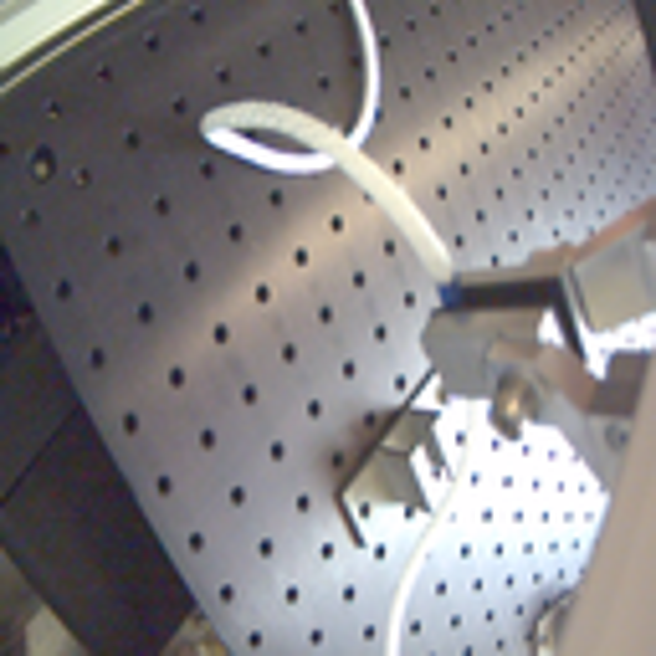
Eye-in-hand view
Question: At what distance from the camera does the surface at [499, 48] appear? Report lengths in inches. Use a full sentence.
Answer: Along the camera's viewing axis, the surface at [499, 48] is 13.4 in out.

Question: At what distance from the camera does the surface at [361, 371] appear? Report lengths in inches. Use a full sentence.
Answer: Along the camera's viewing axis, the surface at [361, 371] is 10.7 in out.

Question: At what distance from the camera does the surface at [325, 187] appear? Report lengths in inches. Use a full sentence.
Answer: Along the camera's viewing axis, the surface at [325, 187] is 10.3 in out.

Question: At what distance from the camera does the surface at [248, 540] appear? Report lengths in inches. Use a full sentence.
Answer: Along the camera's viewing axis, the surface at [248, 540] is 9.3 in out.

Question: At what distance from the camera does the surface at [166, 38] appear? Report lengths in inches. Use a full sentence.
Answer: Along the camera's viewing axis, the surface at [166, 38] is 8.4 in out.

Question: At what distance from the camera does the surface at [448, 243] appear? Report lengths in inches. Use a full sentence.
Answer: Along the camera's viewing axis, the surface at [448, 243] is 12.2 in out.

Question: how about the surface at [310, 43], is it farther than 5 in from the camera
Answer: Yes

Question: how far between the surface at [448, 243] and the surface at [499, 48]
Report lengths in inches. Use a full sentence.
Answer: The direct distance between the surface at [448, 243] and the surface at [499, 48] works out to 4.8 in.

